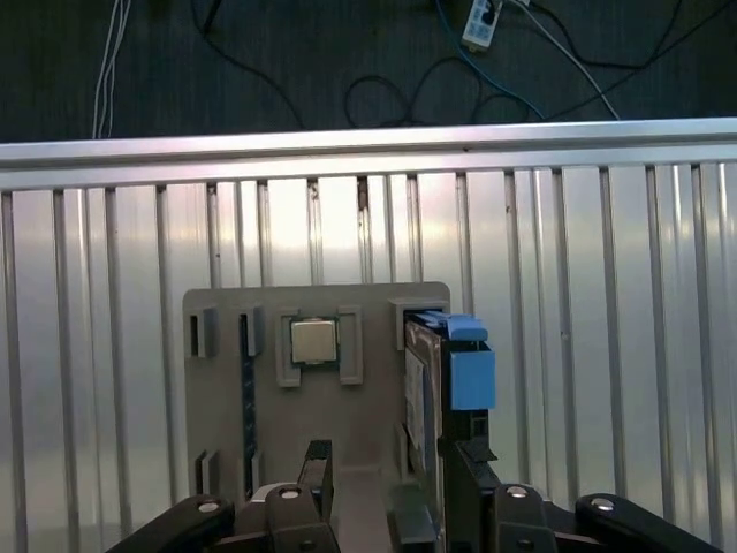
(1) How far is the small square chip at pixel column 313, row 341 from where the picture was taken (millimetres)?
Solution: I'd say 341 mm.
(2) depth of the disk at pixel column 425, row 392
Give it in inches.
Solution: 9.8 in, roughly.
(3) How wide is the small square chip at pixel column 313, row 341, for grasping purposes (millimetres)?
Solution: My estimate is 33 mm.
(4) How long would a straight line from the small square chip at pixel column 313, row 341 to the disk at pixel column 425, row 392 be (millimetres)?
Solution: About 118 mm apart.
